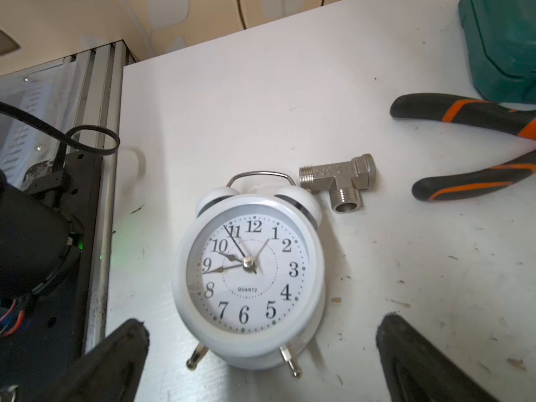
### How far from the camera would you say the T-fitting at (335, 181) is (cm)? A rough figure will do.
It's 18cm away.

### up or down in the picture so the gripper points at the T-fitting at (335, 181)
Up, toward the T-fitting at (335, 181).

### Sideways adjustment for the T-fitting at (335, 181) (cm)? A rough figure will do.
My estimate is 6cm right.

